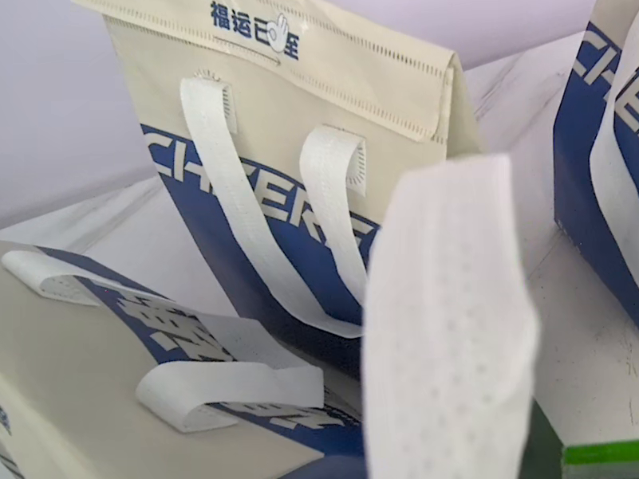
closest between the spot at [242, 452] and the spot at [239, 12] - The spot at [242, 452]
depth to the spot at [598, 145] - 0.29 metres
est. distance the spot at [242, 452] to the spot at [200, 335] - 0.14 metres
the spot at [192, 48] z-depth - 0.29 metres
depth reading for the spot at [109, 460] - 0.17 metres
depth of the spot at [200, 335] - 0.33 metres
